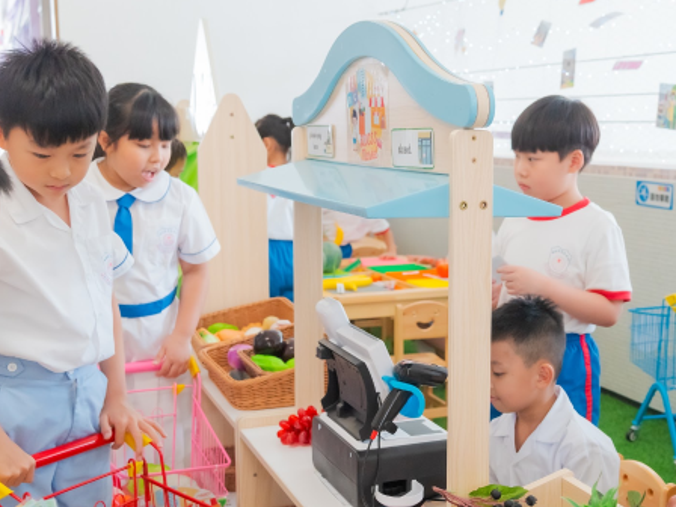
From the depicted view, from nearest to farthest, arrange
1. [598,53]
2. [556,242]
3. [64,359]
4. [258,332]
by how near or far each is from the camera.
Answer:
[64,359] → [556,242] → [258,332] → [598,53]

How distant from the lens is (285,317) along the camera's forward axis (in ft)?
11.9

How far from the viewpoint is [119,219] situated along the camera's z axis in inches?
113

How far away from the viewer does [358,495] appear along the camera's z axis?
5.53 feet

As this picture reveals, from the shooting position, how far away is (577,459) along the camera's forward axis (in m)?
2.05

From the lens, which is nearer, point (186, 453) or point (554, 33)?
point (186, 453)

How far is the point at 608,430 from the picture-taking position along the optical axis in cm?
436

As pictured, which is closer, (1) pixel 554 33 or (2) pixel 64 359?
(2) pixel 64 359

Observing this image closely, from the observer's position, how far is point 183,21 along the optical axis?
6304 mm

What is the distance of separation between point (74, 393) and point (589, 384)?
1.50 metres

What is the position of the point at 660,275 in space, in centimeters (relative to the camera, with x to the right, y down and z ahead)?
(174, 11, 445)

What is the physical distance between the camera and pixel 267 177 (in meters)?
2.11

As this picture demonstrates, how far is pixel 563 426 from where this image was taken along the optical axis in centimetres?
209

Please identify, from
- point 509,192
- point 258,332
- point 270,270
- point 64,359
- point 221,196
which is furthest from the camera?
point 270,270

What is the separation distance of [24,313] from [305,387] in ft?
2.37

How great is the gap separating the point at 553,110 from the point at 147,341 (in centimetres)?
153

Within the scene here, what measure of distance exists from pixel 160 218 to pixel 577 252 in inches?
54.2

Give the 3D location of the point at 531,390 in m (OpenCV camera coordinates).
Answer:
(0.49, 0.35, 2.10)

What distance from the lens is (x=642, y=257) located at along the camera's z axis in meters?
4.56

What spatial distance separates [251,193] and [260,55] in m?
3.19

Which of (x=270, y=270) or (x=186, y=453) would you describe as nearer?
(x=186, y=453)

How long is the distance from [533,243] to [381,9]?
4.73m

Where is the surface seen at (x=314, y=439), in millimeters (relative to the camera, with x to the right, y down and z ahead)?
(-52, 421, 1917)
